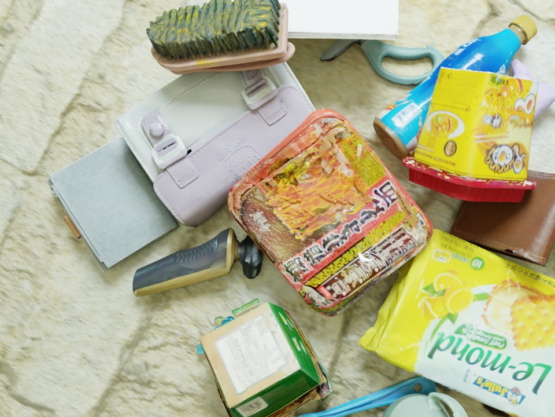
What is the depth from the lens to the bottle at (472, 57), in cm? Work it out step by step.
Opposite edges: (383, 143), (530, 18)
Physical size across the line of sight ≈ 22.7 cm
Apparent size = √((530 - 383)² + (143 - 18)²) = 193 px
Focal length ≈ 530 px
Distance from the camera = focal length · physical size / apparent size = 530 · 22.7 / 193 = 62.3 cm
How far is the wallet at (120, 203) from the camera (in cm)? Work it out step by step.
Opposite edges: (82, 156), (140, 249)
Physical size across the line of sight ≈ 12.9 cm
Apparent size = √((140 - 82)² + (249 - 156)²) = 110 px
Distance from the camera = focal length · physical size / apparent size = 530 · 12.9 / 110 = 62.2 cm
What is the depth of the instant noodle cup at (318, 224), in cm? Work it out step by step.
Opposite edges: (273, 148), (383, 278)
Physical size across the line of sight ≈ 18.9 cm
Apparent size = √((383 - 273)² + (278 - 148)²) = 170 px
Distance from the camera = focal length · physical size / apparent size = 530 · 18.9 / 170 = 58.9 cm
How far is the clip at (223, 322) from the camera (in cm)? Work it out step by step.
Opposite edges: (230, 316), (197, 353)
Physical size across the line of sight ≈ 5.9 cm
Apparent size = √((230 - 197)² + (353 - 316)²) = 50 px
Distance from the camera = focal length · physical size / apparent size = 530 · 5.9 / 50 = 62.5 cm
